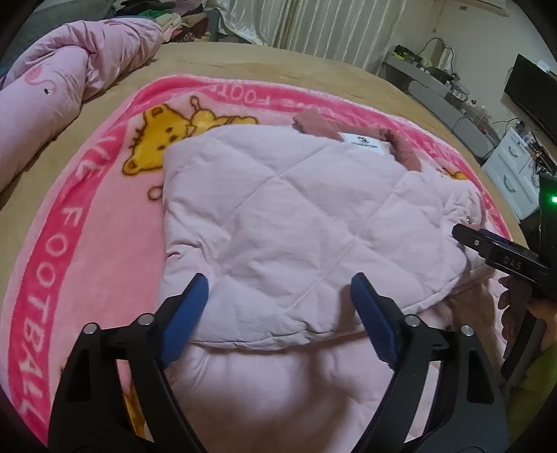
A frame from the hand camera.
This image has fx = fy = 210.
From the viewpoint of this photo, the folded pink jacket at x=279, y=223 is 13.3 centimetres away.
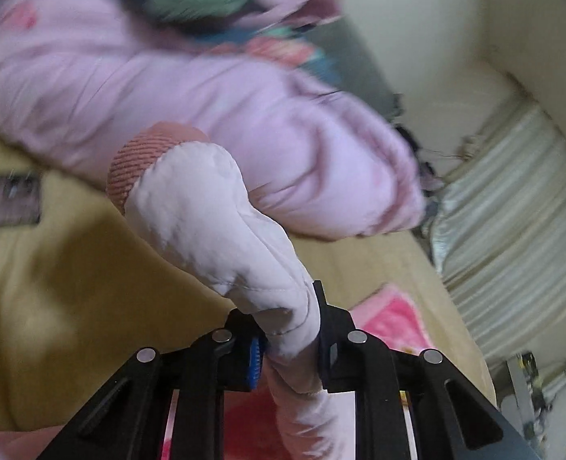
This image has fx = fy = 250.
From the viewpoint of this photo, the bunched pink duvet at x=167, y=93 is 22.0 centimetres away.
